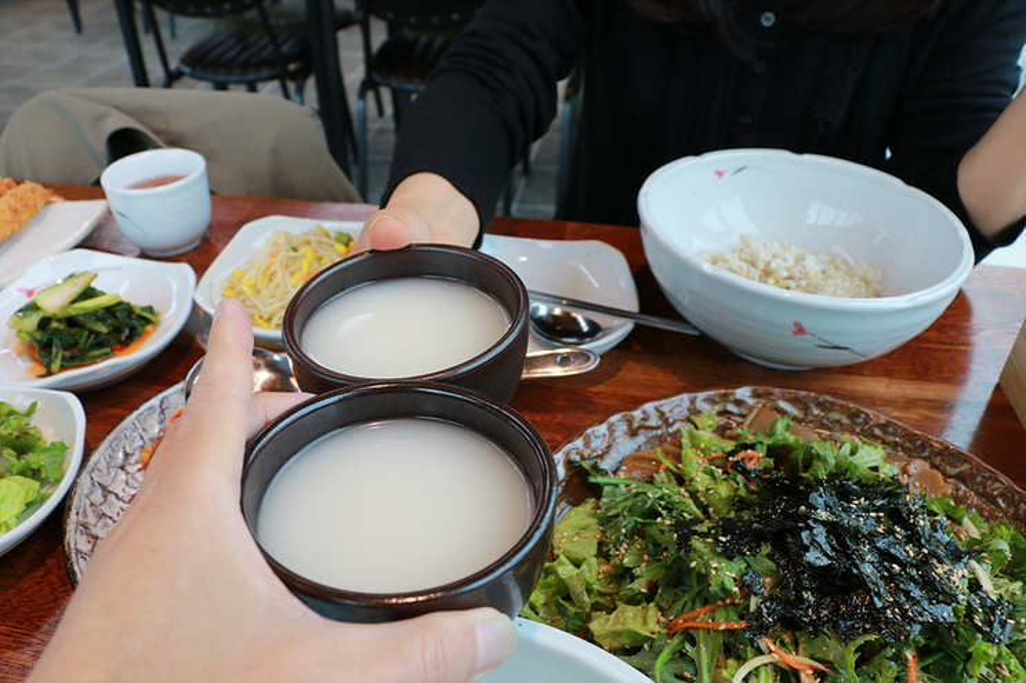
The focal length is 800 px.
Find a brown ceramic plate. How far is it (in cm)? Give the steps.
Position in the image: (112, 478)
Endpoints: (65, 567), (180, 382)
Span in the image = sqrt((180 - 65)**2 + (567 - 382)**2) = 218 px
Actual span ~ 9.5 cm
Distance = focal length * actual span / span in the image = 800 * 9.5 / 218 = 34.9 cm
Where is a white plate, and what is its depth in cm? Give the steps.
Position in the image: (250, 251)
Endpoints: (196, 302), (362, 221)
Span in the image = sqrt((362 - 196)**2 + (302 - 221)**2) = 185 px
Actual span ~ 12.2 cm
Distance = focal length * actual span / span in the image = 800 * 12.2 / 185 = 52.8 cm
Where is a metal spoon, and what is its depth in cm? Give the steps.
Position in the image: (283, 371)
Endpoints: (188, 375), (594, 363)
Span in the image = sqrt((594 - 188)**2 + (375 - 363)**2) = 406 px
Actual span ~ 20.3 cm
Distance = focal length * actual span / span in the image = 800 * 20.3 / 406 = 40.0 cm
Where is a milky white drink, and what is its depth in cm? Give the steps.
Position in the image: (395, 507)
Endpoints: (257, 523), (528, 493)
Span in the image = sqrt((528 - 257)**2 + (523 - 493)**2) = 273 px
Actual span ~ 8.4 cm
Distance = focal length * actual span / span in the image = 800 * 8.4 / 273 = 24.6 cm
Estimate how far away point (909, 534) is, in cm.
30.8
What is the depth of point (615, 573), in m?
0.329
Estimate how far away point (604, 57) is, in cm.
62.4
